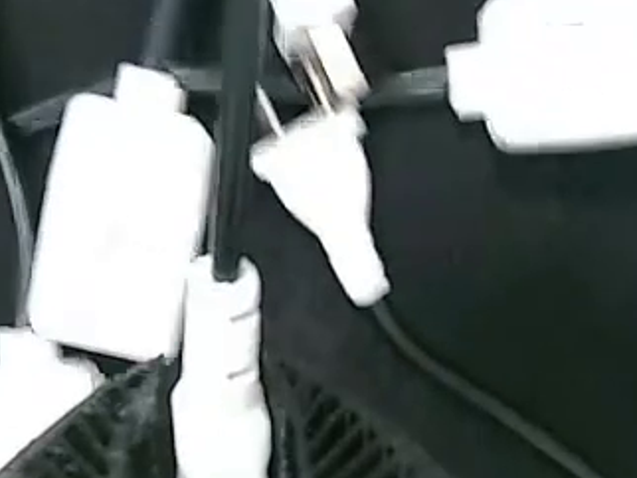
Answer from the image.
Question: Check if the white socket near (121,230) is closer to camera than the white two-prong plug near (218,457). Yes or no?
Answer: No

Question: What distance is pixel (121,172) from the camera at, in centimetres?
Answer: Close to 18.4cm.

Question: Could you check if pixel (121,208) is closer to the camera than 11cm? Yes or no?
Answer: No

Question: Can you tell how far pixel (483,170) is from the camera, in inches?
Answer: Approximately 8.0in.

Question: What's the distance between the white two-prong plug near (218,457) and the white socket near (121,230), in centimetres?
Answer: Somewhere around 7.6cm.

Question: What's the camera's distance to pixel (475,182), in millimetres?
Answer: Maybe 203mm.

